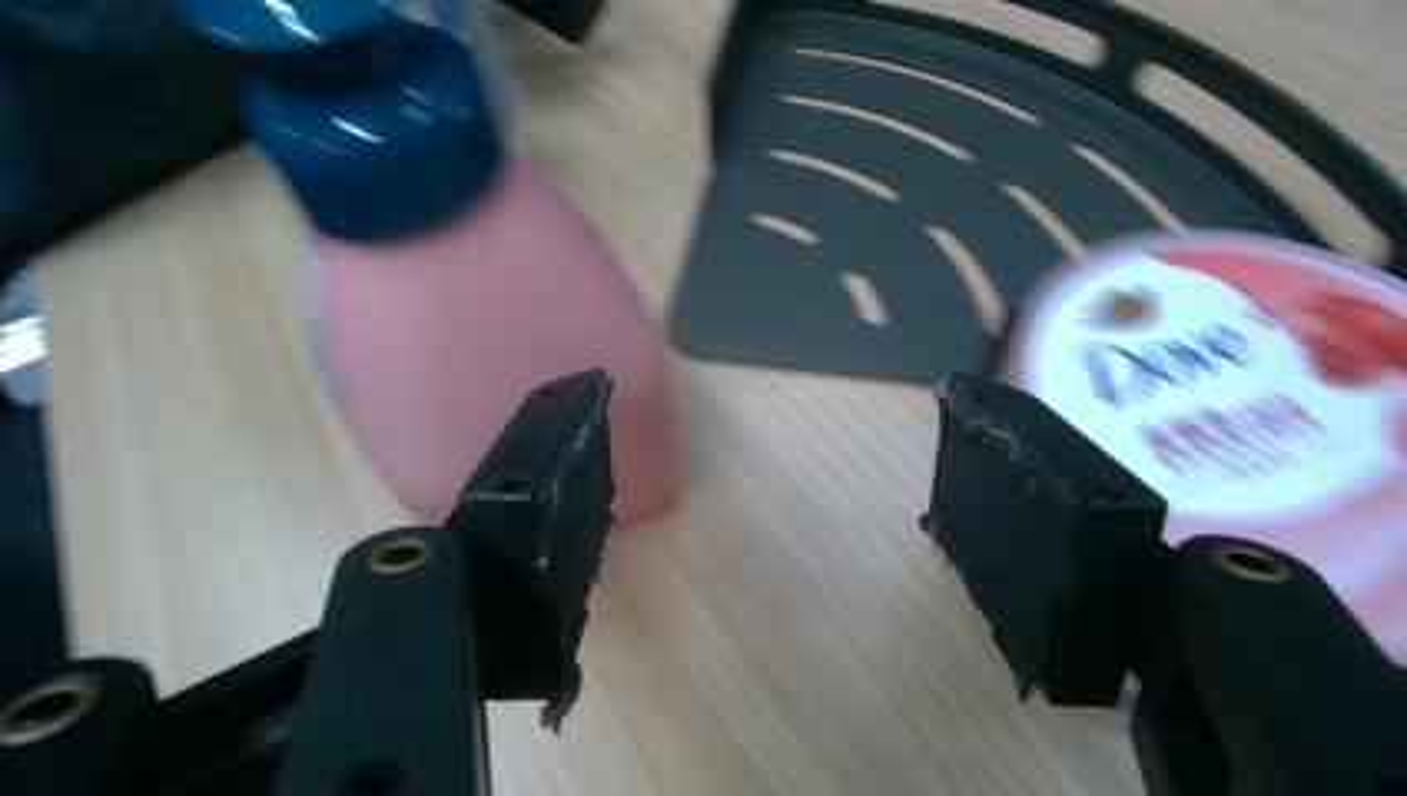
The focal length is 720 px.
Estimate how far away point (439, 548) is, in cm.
7.1
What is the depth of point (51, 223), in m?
0.29
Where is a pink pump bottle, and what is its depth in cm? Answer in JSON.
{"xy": [476, 303], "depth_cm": 14.3}
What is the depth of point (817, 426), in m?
0.22
